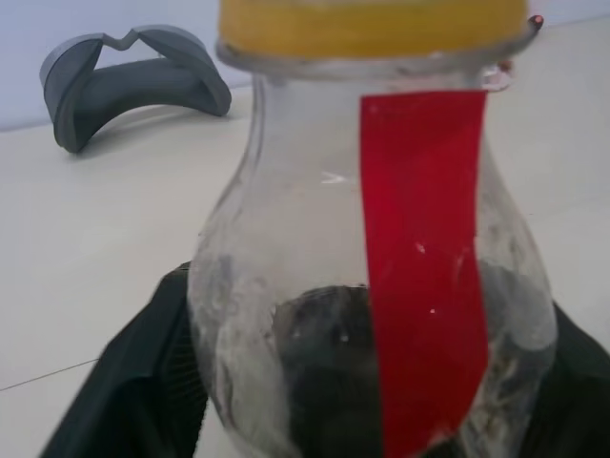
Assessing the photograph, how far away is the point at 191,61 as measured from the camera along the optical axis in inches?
14.31

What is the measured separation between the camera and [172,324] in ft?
0.211

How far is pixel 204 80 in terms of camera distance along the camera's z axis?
1.236 ft

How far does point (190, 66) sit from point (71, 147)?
0.138 metres

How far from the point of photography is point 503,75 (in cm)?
41.6

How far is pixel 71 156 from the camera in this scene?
36.6 centimetres

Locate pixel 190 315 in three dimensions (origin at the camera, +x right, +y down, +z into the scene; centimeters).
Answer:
(-2.1, 1.5, 6.8)

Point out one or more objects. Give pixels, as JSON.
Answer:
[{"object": "red strip", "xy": [423, 285]}]

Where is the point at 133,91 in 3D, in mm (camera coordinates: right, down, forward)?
(-181, -151, 395)

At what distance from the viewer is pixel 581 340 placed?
72 millimetres

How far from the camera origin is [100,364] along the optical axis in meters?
0.060

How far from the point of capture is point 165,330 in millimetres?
63
